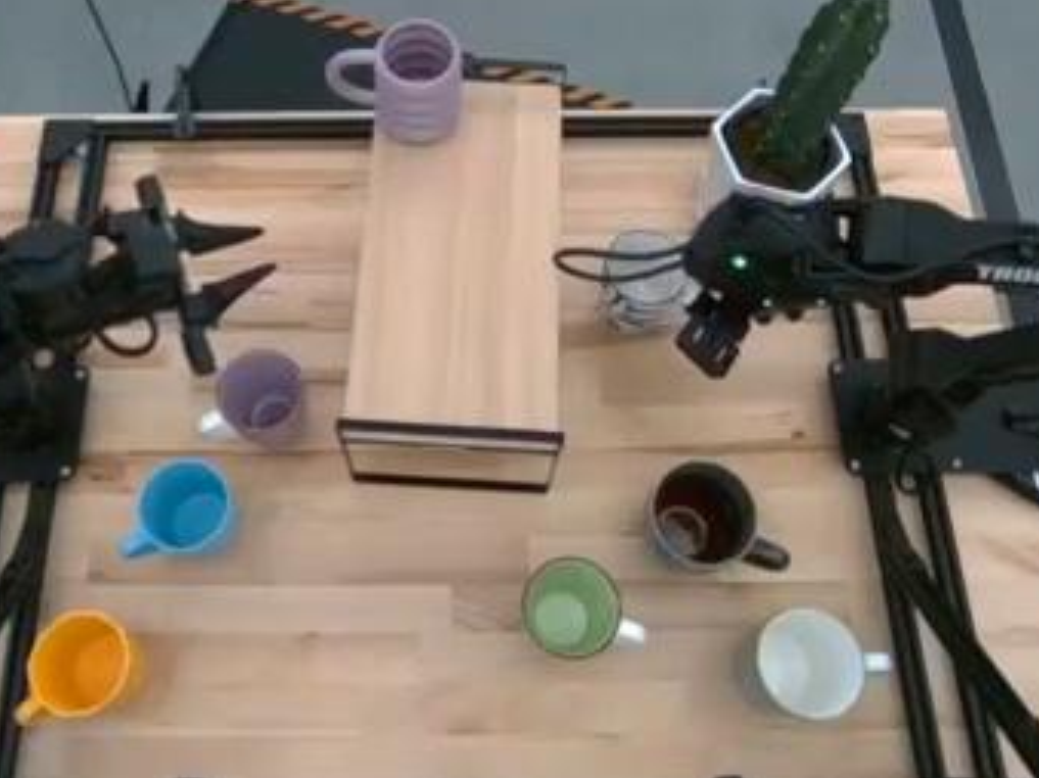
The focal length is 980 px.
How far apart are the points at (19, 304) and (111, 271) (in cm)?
7.9
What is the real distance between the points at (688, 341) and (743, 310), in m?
0.067
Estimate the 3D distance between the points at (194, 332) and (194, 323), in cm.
0.8
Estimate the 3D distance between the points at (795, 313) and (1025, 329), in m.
0.194
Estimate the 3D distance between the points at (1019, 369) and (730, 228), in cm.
29.4
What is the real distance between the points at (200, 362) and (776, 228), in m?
0.486
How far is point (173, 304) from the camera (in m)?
0.863
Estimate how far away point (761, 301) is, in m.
0.867
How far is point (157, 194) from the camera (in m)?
0.866
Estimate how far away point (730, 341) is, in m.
0.887
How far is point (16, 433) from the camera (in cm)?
93.9
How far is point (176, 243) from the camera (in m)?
0.877
